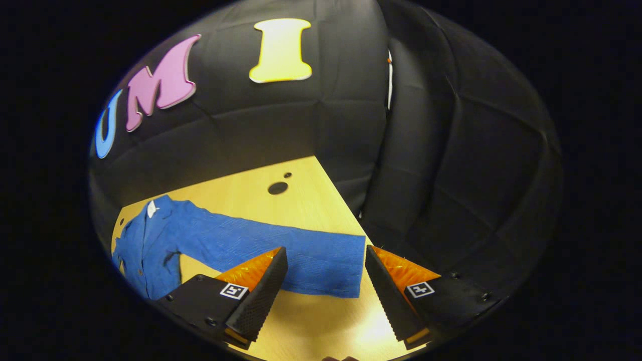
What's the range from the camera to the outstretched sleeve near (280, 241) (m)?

0.269 metres.

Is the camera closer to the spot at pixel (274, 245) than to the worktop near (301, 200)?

Yes.

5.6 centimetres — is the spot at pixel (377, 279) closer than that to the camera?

No.

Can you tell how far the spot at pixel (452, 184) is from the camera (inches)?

16.6 inches.

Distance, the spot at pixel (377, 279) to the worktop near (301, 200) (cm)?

29.1 centimetres.

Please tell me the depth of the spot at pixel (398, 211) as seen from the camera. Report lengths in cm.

67.9 centimetres.

